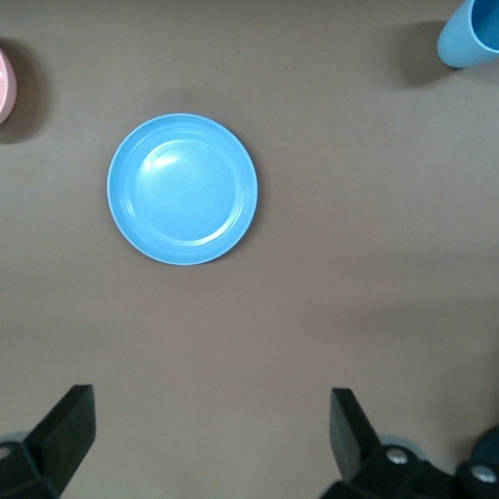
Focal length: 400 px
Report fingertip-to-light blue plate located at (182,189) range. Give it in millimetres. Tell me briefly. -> It's 416 mm.
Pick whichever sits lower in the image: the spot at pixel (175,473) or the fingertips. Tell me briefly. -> In the image, the spot at pixel (175,473) appears lower than the fingertips.
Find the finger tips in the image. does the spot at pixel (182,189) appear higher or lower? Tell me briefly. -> The spot at pixel (182,189) is higher in the image.
